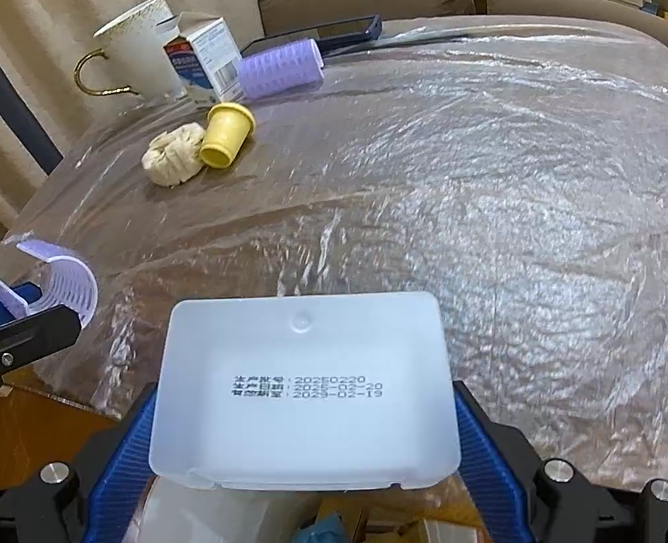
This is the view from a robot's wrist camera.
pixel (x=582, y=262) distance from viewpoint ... 15.9 centimetres.
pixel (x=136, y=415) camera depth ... 9.3 centimetres.
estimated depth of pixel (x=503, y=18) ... 33.7 centimetres.
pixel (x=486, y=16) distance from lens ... 34.5 centimetres.
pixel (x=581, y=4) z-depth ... 70.1 centimetres.
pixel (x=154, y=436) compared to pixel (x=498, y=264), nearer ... Pixel (x=154, y=436).
